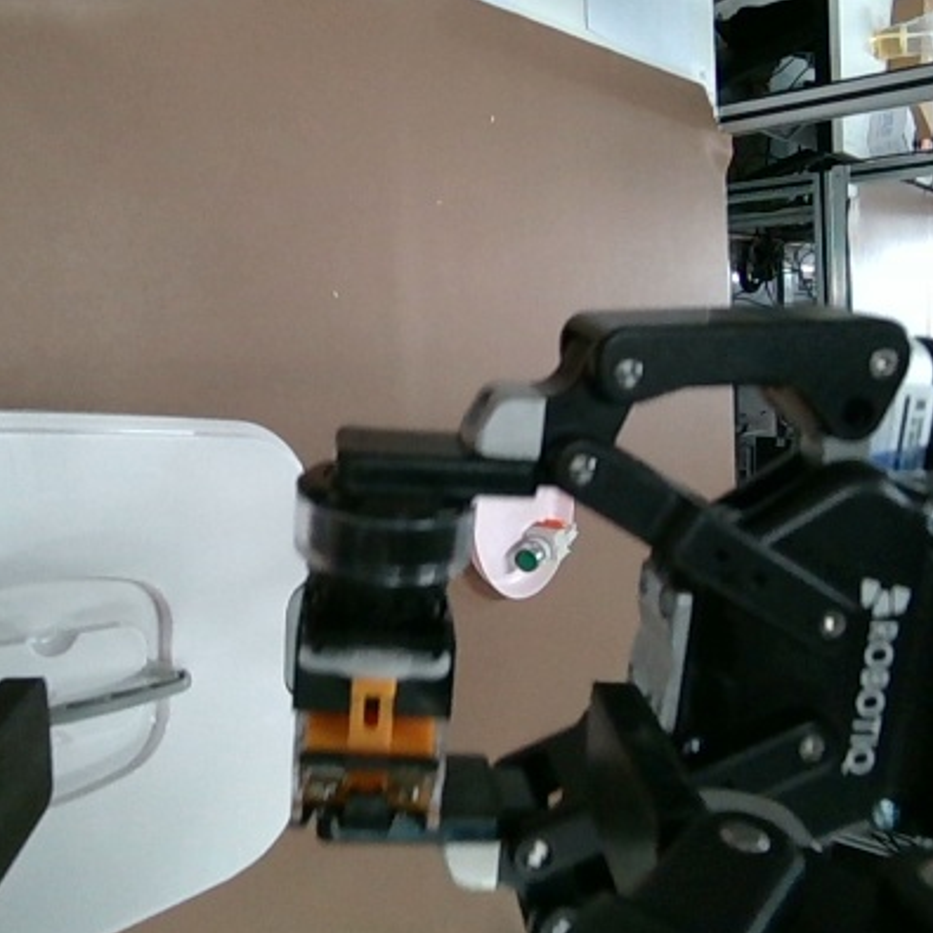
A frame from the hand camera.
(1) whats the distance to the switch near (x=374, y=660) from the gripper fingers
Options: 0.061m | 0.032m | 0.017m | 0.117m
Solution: 0.017m
